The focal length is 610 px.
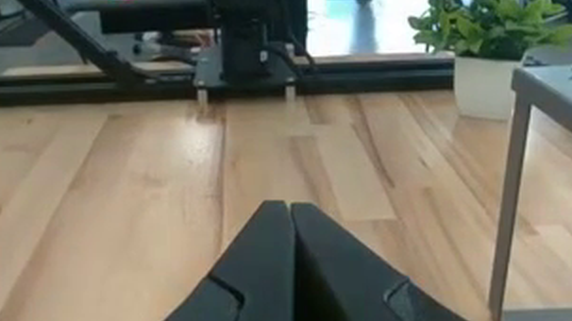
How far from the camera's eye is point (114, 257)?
437 millimetres

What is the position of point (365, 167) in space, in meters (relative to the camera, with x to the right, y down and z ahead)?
(0.071, 0.005, 0.572)

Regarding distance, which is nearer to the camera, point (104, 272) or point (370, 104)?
point (104, 272)

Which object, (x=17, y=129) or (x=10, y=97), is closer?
(x=17, y=129)

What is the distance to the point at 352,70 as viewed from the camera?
30.83 inches

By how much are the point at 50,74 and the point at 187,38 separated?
31.7 cm

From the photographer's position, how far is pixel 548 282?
0.41 meters

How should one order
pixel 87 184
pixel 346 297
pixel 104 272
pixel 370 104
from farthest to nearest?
1. pixel 370 104
2. pixel 87 184
3. pixel 104 272
4. pixel 346 297

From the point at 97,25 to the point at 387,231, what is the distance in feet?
2.50

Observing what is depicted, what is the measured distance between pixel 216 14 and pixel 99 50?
148mm

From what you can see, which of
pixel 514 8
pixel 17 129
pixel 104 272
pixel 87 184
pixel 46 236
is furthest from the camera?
pixel 17 129

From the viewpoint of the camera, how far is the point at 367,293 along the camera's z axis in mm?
74

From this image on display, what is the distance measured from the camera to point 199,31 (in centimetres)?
105.5

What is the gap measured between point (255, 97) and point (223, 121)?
0.290 feet

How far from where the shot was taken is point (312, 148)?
609 mm

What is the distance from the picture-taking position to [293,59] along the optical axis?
2.626 feet

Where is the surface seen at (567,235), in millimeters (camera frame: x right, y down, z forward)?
(201, 53, 465)

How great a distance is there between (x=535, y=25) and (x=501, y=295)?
1.115 feet

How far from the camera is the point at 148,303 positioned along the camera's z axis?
15.34 inches

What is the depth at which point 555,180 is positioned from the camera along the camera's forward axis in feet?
1.79

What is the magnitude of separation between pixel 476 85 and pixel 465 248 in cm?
25.8

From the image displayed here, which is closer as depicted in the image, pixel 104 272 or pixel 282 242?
pixel 282 242

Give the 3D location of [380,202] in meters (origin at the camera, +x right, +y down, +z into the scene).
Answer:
(0.074, 0.033, 0.507)
